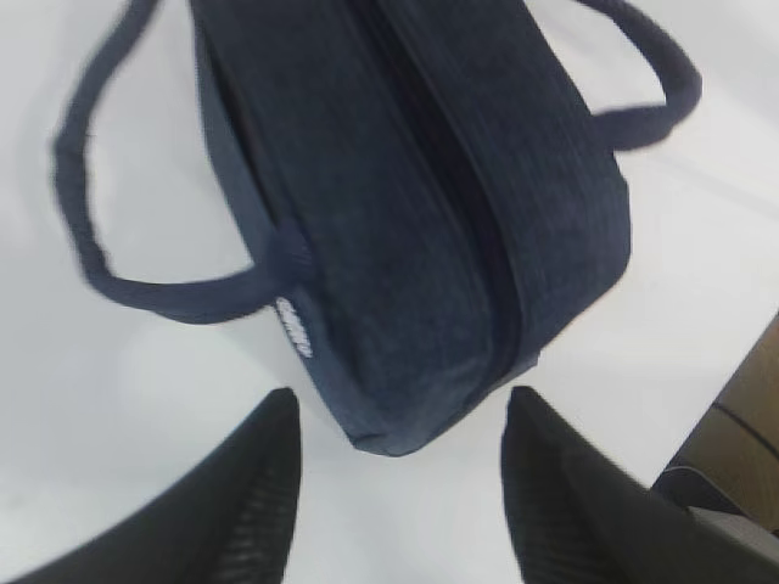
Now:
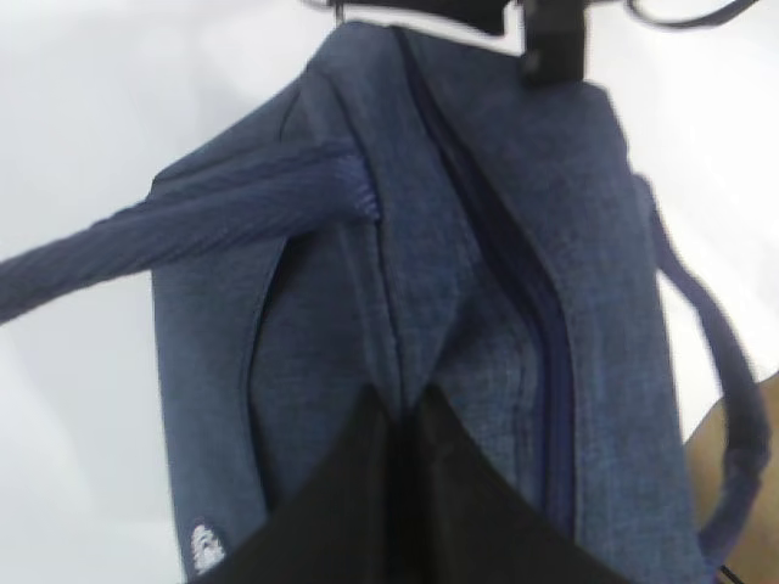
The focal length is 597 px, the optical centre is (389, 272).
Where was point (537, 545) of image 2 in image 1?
on the gripper
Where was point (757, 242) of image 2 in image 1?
out of view
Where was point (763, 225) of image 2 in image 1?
out of view
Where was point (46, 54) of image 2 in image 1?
out of view
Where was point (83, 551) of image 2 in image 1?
[97, 424]
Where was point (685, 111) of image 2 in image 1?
out of view
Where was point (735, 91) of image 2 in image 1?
out of view
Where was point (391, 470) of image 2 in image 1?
on the gripper
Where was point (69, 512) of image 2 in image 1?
[85, 385]
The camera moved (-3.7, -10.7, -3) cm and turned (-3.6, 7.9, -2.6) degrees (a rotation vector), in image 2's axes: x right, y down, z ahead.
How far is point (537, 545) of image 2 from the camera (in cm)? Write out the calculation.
Match in image 1: it moves with the camera, so can't triangulate
Depth by eye ≈ 6.8 cm
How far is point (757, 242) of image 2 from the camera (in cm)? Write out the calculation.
Match in image 1: out of view, so can't triangulate
Depth by eye ≈ 46.9 cm
